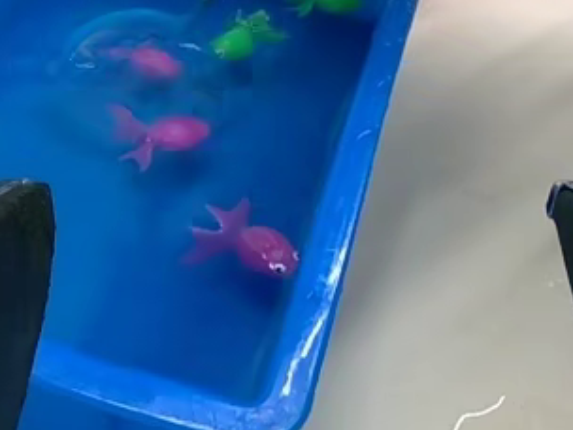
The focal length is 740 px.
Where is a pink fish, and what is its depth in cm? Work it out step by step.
Pixel: (262, 249)
Opposite edges: (194, 227), (289, 242)
Apparent size = √((289 − 194)² + (242 − 227)²) = 96 px
Real size ≈ 3.3 cm
Depth = focal length × real size / apparent size = 740 × 3.3 / 96 = 25.4 cm
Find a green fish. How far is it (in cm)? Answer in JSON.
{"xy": [334, 0], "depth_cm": 37.5}
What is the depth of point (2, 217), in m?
0.08
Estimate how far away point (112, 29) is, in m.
0.34
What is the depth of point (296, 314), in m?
0.17
